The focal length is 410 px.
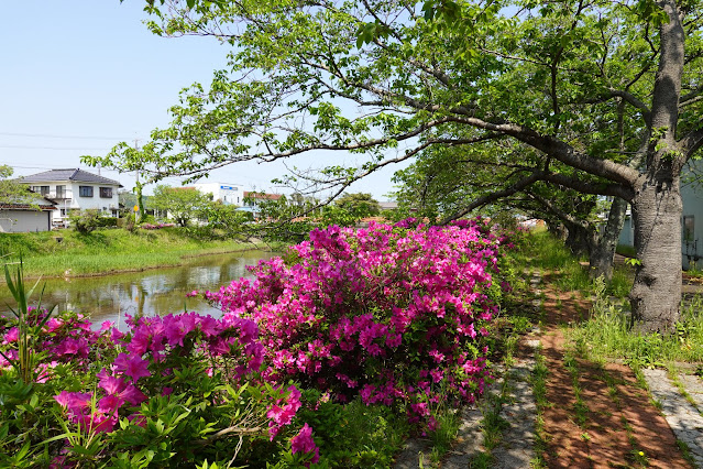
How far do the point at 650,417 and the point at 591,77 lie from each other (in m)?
5.63

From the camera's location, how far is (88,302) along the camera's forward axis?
16609 mm

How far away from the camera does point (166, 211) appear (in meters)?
62.3

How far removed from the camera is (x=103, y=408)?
1.90 m

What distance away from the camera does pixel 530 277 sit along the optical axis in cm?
1224

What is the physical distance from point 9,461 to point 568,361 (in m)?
5.96

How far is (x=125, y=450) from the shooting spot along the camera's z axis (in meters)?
1.83

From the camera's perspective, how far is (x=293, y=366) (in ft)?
14.1

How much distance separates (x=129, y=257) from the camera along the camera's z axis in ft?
91.5

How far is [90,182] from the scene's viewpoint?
49.2 meters

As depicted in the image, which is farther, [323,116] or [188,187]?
[188,187]

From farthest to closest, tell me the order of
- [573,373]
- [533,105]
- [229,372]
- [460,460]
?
1. [533,105]
2. [573,373]
3. [460,460]
4. [229,372]

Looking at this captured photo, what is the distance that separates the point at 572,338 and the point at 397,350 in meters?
3.53

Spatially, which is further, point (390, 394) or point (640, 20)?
point (640, 20)

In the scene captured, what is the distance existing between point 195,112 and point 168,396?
20.3 feet

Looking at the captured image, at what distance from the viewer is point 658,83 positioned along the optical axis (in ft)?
21.6

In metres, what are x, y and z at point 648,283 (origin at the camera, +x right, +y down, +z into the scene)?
(4.64, 0.77, 6.45)

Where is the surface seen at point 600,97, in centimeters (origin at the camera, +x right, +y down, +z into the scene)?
(472, -260, 784)

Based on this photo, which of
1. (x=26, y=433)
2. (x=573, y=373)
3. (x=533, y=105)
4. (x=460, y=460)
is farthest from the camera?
(x=533, y=105)

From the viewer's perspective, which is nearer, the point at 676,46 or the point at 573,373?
the point at 573,373

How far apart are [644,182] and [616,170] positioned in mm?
436

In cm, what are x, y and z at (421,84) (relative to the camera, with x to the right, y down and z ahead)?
(139, -296, 813)

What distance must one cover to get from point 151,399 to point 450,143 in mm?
6809
